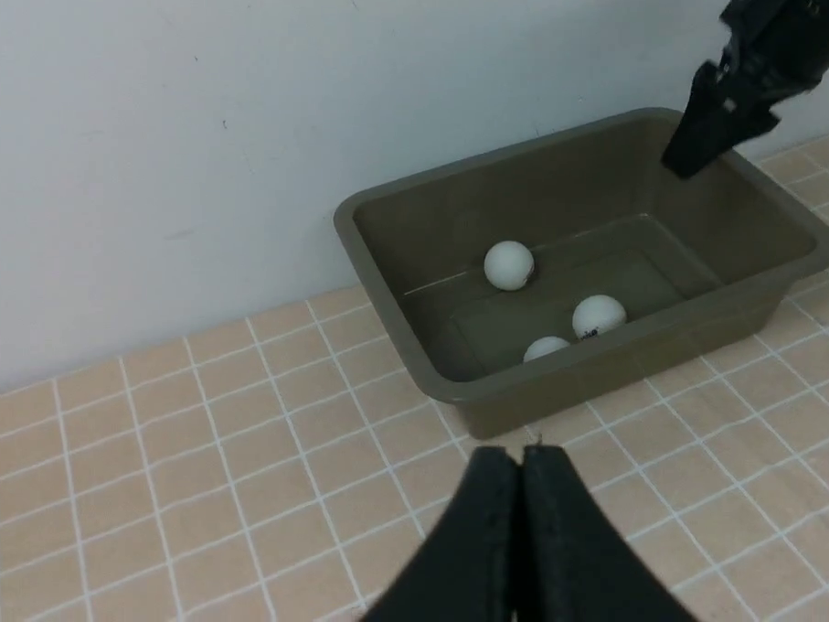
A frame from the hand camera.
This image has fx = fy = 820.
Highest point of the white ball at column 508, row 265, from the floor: 1.7 inches
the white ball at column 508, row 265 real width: 1.5 inches
